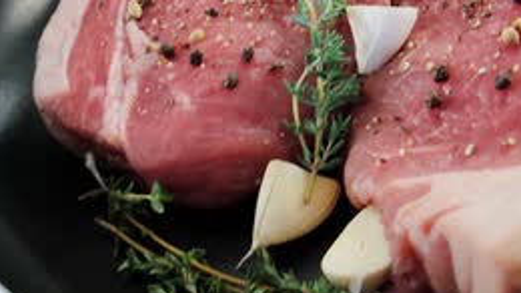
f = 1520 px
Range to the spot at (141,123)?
About 40.7cm.

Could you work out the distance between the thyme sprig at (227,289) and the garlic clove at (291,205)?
About 2.8cm.

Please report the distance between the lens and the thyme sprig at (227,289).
About 38.9cm.

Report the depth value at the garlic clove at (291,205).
About 39.3cm.

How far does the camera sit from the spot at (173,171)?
About 40.5cm.

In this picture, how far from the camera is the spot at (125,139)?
About 40.9cm.

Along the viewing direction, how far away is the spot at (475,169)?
About 35.8cm.

